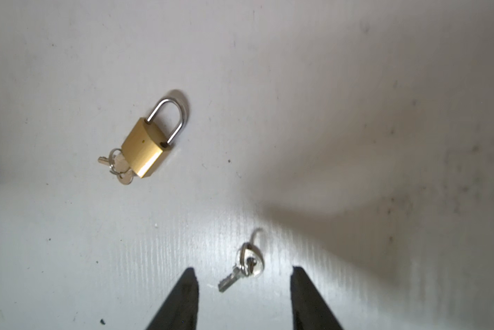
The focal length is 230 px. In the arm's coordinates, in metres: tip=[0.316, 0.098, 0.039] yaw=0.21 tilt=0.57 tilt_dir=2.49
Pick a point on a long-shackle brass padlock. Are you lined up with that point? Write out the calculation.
Long-shackle brass padlock: at (146, 145)
Spot straight below the gripper: (264, 248)
Gap right in the picture: about -0.065 m
Gap up in the picture: about 0.049 m
Picture right, in the arm's axes = (cos(yaw), sin(yaw)) = (cos(0.21), sin(0.21)) = (0.978, 0.208)
Picture up, in the arm's axes = (-sin(yaw), cos(yaw)) = (-0.208, 0.978)
Move = gap right * picture right + gap up * picture up = -0.065 * (0.978, 0.208) + 0.049 * (-0.208, 0.978) = (-0.074, 0.034) m
Target = tip + move = (0.316, 0.098) + (-0.074, 0.034) = (0.242, 0.132) m
Distance to move = sqrt((-0.074)^2 + 0.034^2) = 0.081 m
Lined up (within 0.02 m)? 0.081 >= 0.02, so no
